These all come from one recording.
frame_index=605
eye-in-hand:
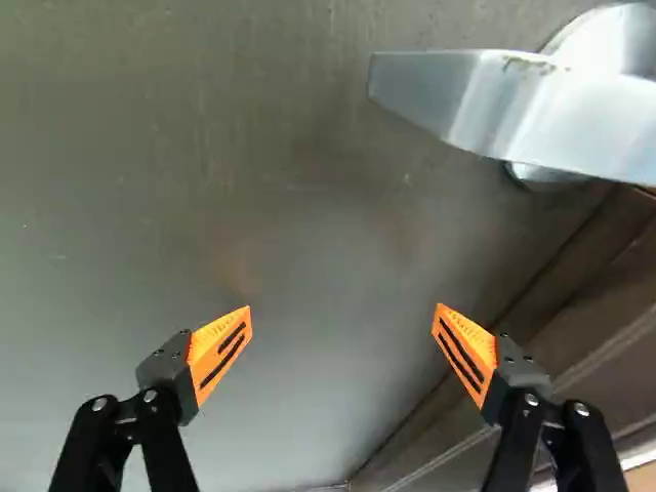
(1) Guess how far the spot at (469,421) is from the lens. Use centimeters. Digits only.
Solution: 26.4
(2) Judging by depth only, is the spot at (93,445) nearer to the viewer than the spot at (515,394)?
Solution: yes
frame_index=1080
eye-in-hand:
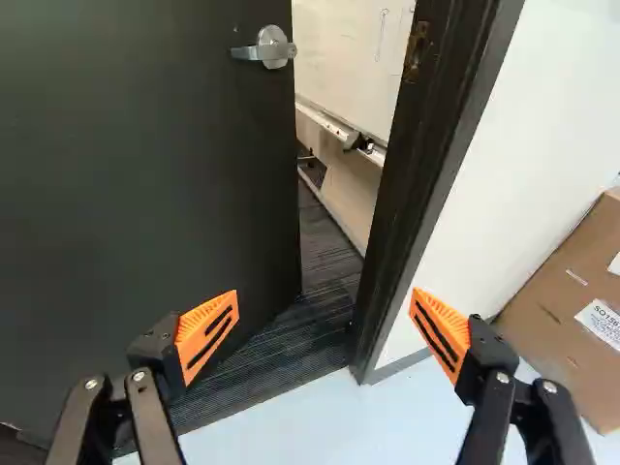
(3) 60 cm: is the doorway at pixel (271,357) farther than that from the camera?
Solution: yes
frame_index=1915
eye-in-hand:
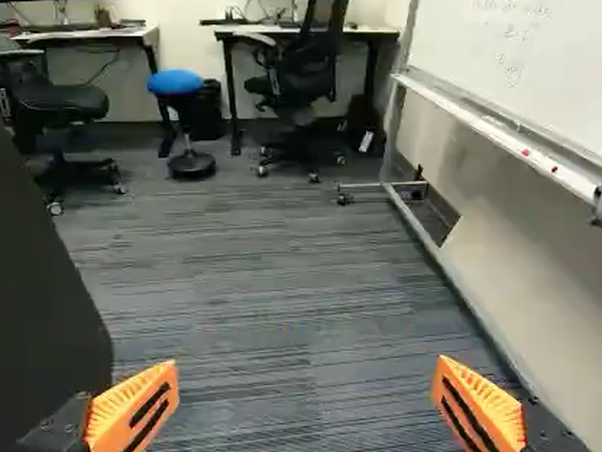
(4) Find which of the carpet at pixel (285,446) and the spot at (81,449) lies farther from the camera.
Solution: carpet at pixel (285,446)
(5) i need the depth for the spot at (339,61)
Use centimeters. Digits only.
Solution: 304.5
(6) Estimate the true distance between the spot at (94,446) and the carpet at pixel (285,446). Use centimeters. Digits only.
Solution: 94.2
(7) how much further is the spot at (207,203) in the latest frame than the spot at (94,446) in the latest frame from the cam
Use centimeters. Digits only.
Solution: 199.0
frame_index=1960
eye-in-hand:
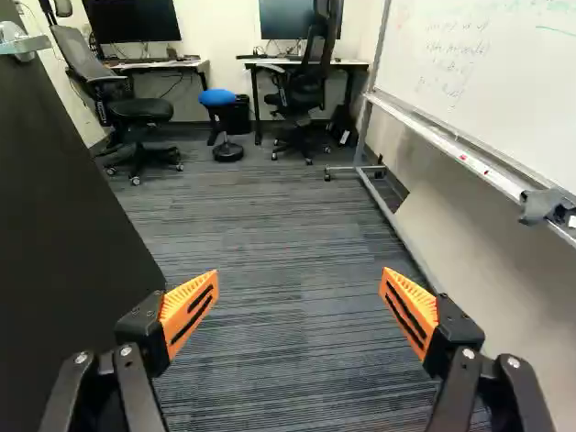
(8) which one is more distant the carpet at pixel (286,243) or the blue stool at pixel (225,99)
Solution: blue stool
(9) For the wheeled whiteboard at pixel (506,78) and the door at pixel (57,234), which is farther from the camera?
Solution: wheeled whiteboard
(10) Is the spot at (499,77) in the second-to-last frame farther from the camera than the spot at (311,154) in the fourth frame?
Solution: no
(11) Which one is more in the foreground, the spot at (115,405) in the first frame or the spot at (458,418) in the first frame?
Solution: spot at (115,405) in the first frame
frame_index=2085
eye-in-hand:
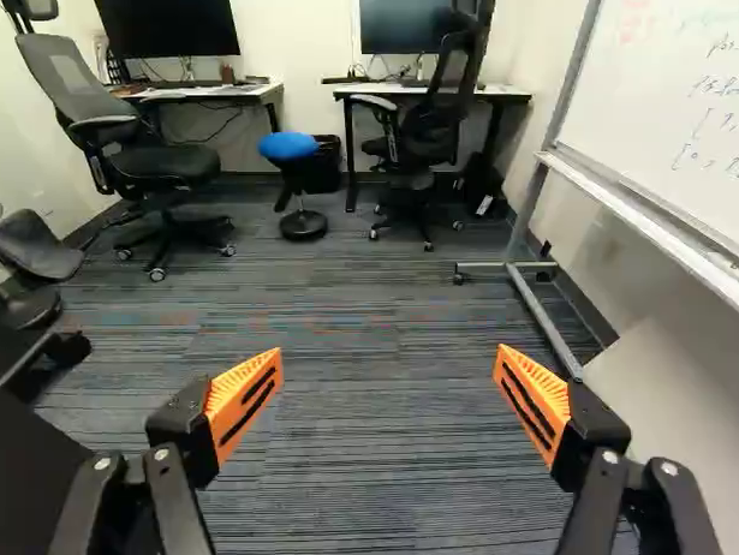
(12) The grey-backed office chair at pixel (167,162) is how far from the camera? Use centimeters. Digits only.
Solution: 145.1
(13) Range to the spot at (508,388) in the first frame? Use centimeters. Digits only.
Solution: 10.7
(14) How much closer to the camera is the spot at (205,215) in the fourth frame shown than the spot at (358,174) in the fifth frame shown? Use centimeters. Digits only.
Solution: 108.5
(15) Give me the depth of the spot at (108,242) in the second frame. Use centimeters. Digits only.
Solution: 47.1
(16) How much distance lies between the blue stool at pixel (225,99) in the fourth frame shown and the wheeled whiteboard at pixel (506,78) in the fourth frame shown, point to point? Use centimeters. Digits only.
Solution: 180.4
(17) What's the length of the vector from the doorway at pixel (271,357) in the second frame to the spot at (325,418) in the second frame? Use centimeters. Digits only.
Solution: 30.4
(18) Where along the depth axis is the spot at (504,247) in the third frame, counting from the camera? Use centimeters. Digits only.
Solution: 126.4
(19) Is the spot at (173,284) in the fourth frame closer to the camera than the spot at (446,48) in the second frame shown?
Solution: no
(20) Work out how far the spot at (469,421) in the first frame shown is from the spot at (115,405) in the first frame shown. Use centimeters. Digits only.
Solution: 31.4
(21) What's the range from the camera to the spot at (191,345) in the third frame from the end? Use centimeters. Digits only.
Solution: 118.3
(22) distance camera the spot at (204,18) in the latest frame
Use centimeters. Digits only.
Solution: 181.0
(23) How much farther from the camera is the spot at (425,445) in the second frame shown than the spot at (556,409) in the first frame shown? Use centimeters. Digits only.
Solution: 64.1
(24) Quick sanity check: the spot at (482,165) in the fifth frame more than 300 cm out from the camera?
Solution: no
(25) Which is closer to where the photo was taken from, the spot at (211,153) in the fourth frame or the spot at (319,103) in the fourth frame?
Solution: spot at (319,103) in the fourth frame
